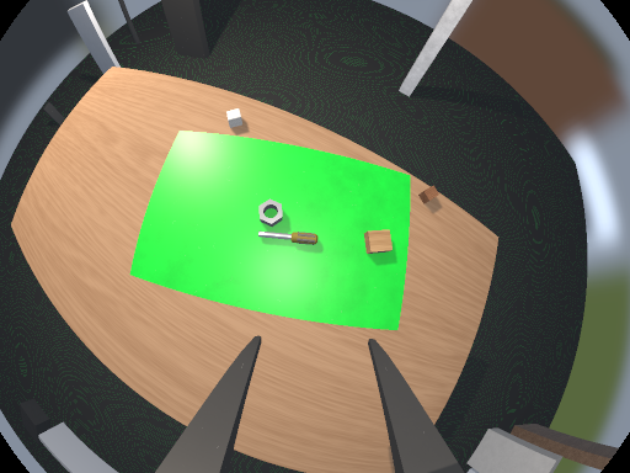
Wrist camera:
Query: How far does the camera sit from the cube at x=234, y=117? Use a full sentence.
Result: In this image, the depth of the cube at x=234, y=117 is roughly 0.402 m.
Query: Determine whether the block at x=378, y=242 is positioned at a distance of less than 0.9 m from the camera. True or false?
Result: True
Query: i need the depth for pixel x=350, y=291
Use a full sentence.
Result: The range from the camera to pixel x=350, y=291 is 0.387 m.
